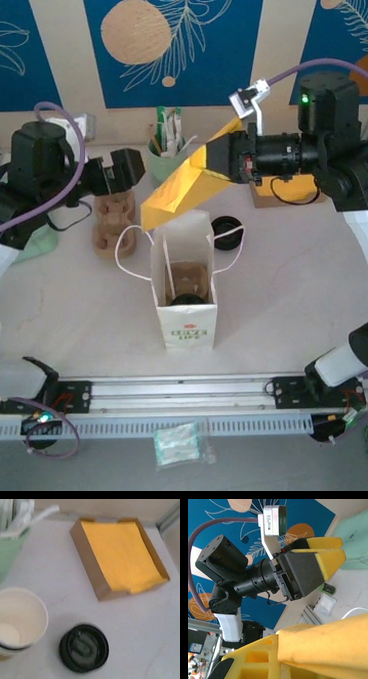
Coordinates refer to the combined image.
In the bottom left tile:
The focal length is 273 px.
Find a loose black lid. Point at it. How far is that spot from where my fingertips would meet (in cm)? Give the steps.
Where the fingertips would meet: pixel (93, 678), depth ≈ 9.4 cm
Loose black lid: pixel (84, 648), depth ≈ 52.0 cm
Forward = object depth - fingertip depth = 52.0 - 9.4 = 42.6 cm
Right of the fingertips ≈ -1.1 cm
Down from the fingertips ≈ 10.1 cm
Straight-line distance = √(forward² + right² + down²) = √(42.6² + (-1.1)² + 10.1²) = 43.8 cm
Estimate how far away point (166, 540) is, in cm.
96.1
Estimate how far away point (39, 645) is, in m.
0.514
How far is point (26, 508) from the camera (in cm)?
36.4
